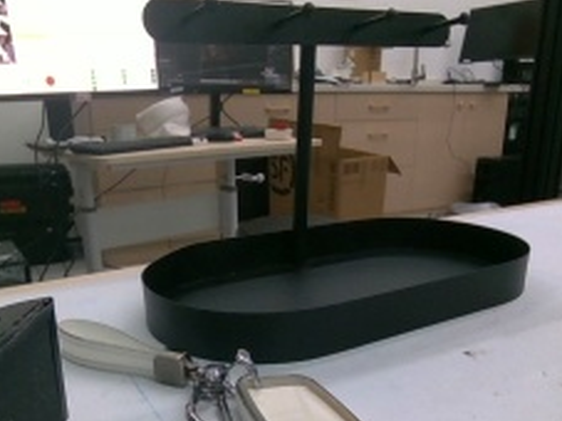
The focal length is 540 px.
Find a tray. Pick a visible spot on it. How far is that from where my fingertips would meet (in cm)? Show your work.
Where the fingertips would meet: pixel (310, 328), depth ≈ 11.4 cm
Tray: pixel (288, 295), depth ≈ 39.2 cm
Ahead = object depth − fingertip depth = 39.2 − 11.4 = 27.8 cm
Right of the fingertips ≈ 0.7 cm
Down from the fingertips ≈ -0.5 cm
Distance = √(ahead² + right² + down²) = √(27.8² + 0.7² + (-0.5)²) = 27.8 cm
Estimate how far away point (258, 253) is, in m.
0.44
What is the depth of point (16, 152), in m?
2.82
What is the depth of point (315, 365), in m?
0.29
